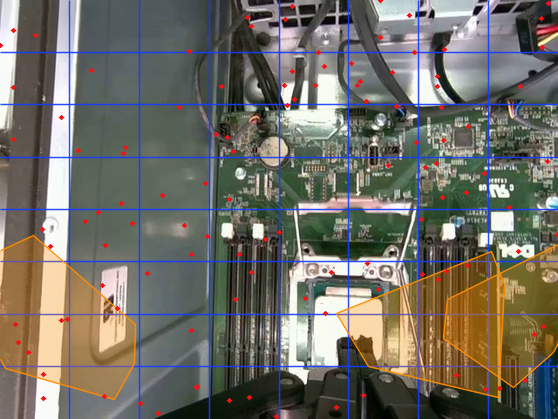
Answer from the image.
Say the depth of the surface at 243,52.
10.2 in.

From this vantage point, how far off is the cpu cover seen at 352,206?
6.7 in.

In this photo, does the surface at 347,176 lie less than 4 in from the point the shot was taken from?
No.

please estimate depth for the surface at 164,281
6.8 in.

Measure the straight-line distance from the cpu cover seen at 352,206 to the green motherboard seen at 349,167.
2.5 in.

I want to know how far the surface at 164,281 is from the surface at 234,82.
6.3 in.

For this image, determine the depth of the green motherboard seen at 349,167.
9.0 in.

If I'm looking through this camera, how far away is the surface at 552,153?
8.2 in.

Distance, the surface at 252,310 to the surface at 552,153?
8.4 in.

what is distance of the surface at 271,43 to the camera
10.2 in.

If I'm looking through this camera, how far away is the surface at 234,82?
10.2 in.

